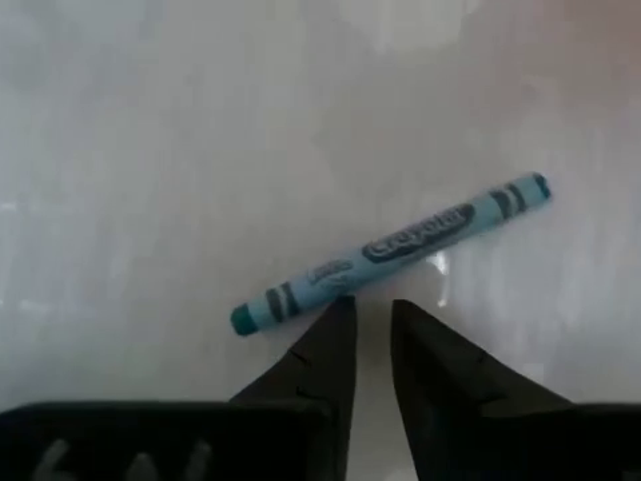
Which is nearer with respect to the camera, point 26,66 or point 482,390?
point 482,390

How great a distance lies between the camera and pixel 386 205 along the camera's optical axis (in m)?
0.114

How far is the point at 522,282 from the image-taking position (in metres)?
0.109

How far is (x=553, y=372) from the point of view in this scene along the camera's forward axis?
106 mm

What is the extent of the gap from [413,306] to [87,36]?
0.386 feet

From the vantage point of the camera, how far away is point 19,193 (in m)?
0.121

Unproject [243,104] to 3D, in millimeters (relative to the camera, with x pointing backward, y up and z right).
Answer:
(-120, 37, -21)

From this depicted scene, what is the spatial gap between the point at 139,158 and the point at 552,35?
119 millimetres

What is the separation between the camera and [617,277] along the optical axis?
0.107m

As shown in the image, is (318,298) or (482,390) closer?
(482,390)

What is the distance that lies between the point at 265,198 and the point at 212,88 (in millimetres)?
35

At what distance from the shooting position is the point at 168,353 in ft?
0.371

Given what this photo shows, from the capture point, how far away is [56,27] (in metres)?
0.126

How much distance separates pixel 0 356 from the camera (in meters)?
0.116

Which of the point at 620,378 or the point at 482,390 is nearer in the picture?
the point at 482,390

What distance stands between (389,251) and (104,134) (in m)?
0.085

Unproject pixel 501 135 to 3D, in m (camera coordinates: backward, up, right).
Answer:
(-0.114, 0.028, 0.049)
